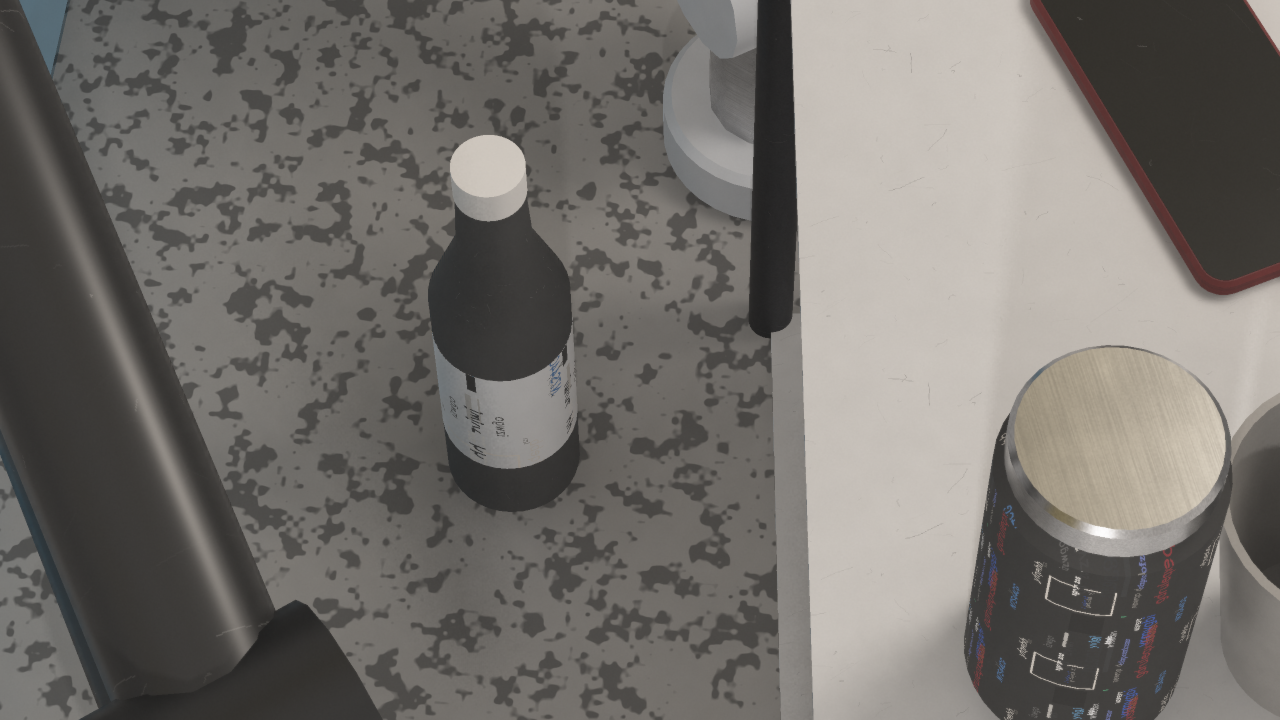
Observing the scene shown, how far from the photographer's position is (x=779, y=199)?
4.725 ft

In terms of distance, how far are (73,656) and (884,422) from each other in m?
0.468

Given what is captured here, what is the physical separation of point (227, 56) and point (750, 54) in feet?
0.935

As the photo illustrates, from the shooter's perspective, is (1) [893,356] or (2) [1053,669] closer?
(2) [1053,669]

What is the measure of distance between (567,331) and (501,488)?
107 millimetres

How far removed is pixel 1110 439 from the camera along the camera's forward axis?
3.202 feet

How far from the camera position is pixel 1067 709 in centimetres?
105.5

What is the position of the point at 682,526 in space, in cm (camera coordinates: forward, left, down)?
(148.8, -1.9, 7.5)

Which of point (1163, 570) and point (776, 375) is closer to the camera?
point (1163, 570)

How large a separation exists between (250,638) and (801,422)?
0.697 meters

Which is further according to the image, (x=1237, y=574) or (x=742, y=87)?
(x=742, y=87)

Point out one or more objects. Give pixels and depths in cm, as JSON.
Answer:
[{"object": "jar", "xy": [1097, 537], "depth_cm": 96.3}]

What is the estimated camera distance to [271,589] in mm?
1474

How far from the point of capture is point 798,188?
3.940 ft

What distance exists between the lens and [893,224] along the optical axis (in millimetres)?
1192

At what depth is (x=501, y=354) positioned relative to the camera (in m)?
1.376

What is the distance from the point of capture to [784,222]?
145.7cm

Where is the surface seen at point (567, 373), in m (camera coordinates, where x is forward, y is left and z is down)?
(1.423, 0.031, 0.006)
